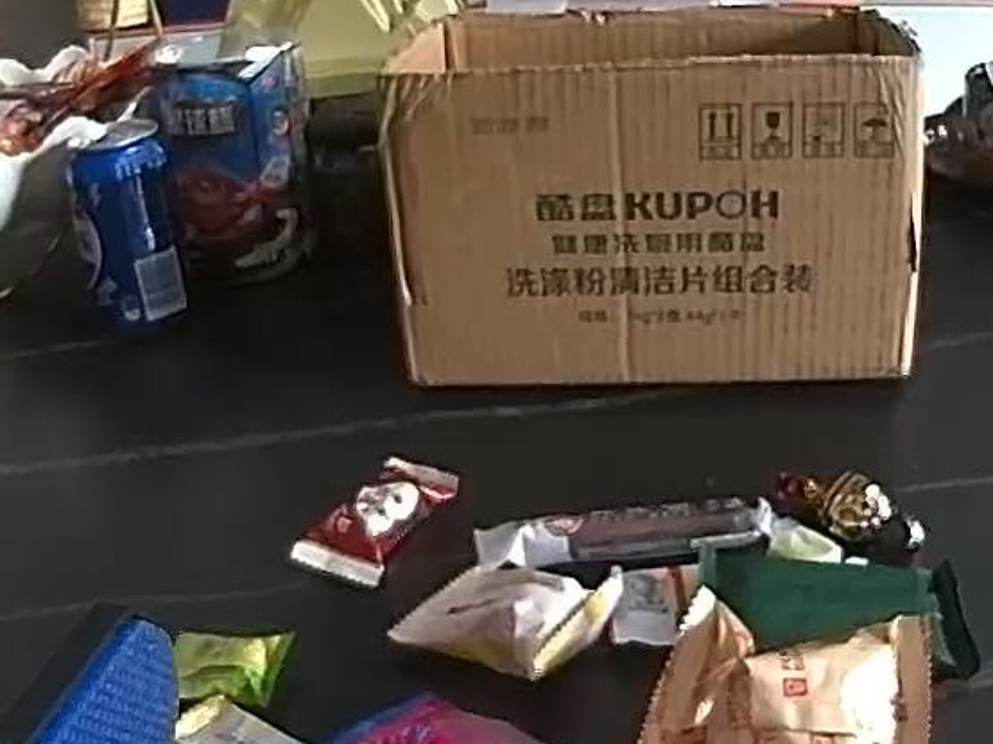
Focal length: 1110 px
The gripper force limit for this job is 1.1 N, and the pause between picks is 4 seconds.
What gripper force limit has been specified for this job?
1.1 N
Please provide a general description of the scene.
A dark surface with faint pale lines holds an open cardboard container printed with Chinese text, with various wrapped packets scattered in front of it. Further items, including a blue beverage container and a colourful package, stand towards the left. Bright light falls across parts of the scene.
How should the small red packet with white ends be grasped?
It should be grasped gently across its middle so that the wrapper is not torn or its contents crushed.
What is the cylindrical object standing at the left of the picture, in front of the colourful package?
A blue drink can
